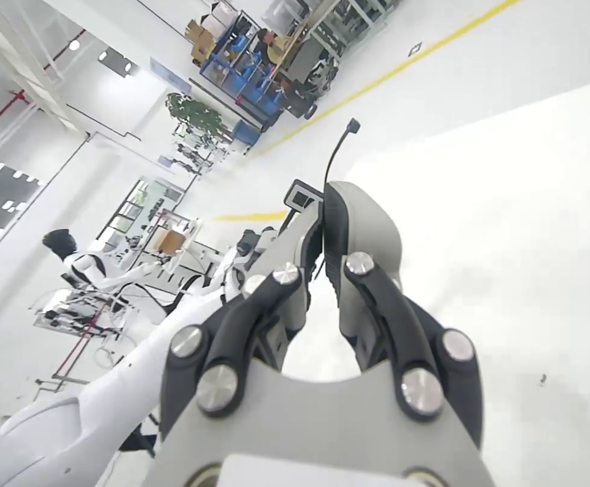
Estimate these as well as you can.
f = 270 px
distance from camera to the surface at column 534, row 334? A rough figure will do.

Maybe 27 cm.

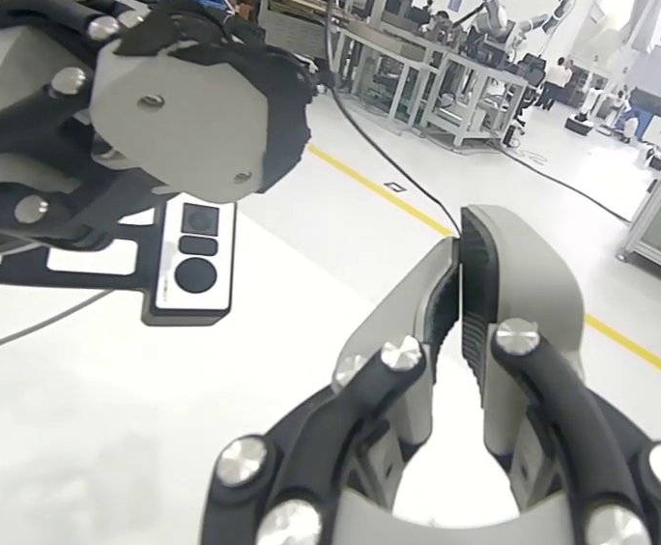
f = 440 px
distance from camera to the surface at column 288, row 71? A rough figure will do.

Maybe 13 cm.

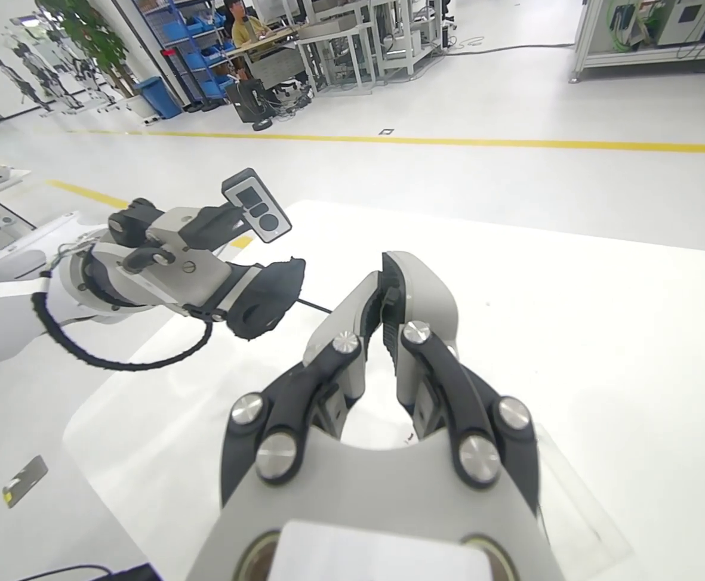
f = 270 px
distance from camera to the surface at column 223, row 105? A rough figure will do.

Maybe 427 cm.

